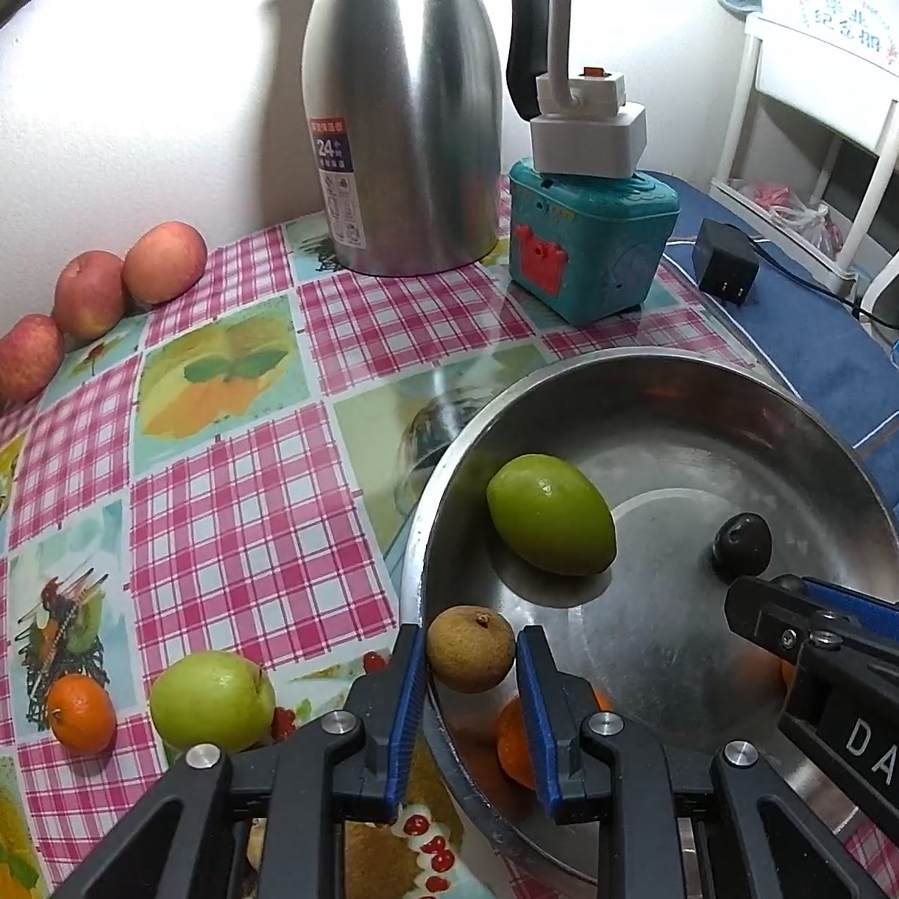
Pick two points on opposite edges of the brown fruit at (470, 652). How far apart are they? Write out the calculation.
Actual size ~ 2.4 cm
Endpoints: (470, 605), (470, 693)
Size in pixels = 693 - 605 = 88 px
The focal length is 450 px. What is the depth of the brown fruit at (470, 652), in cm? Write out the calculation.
Depth = focal length * actual size / size in pixels = 450 * 2.4 / 88 = 12.3 cm
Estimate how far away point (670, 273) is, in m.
0.278
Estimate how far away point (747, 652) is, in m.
0.159
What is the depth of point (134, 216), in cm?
24.7
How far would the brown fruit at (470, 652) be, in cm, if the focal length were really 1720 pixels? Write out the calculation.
Depth = focal length * actual size / size in pixels = 1720 * 2.4 / 88 = 46.9 cm
